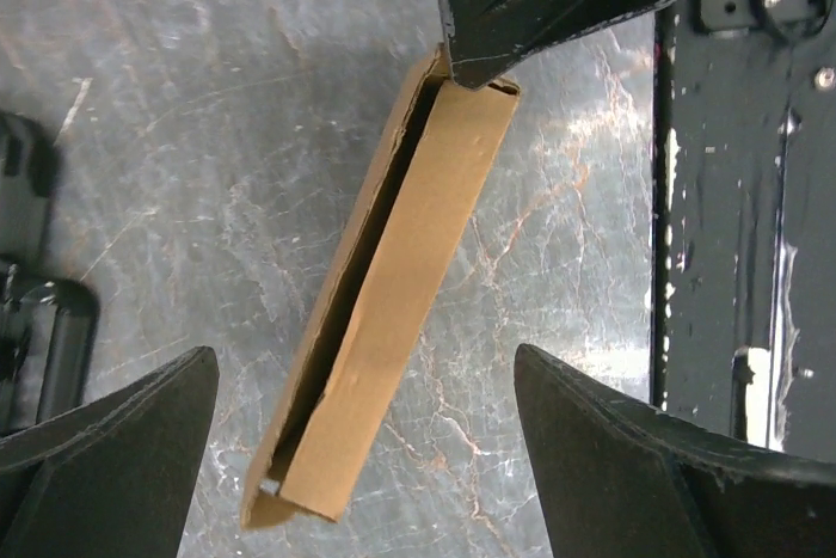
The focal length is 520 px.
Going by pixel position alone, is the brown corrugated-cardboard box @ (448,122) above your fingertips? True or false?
True.

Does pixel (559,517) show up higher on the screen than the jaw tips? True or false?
False.

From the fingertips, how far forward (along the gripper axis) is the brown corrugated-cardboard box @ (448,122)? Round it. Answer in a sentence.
Along where the gripper points, the separation between its tips and the brown corrugated-cardboard box @ (448,122) is 0.09 meters.

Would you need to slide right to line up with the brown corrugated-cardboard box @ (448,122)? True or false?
true

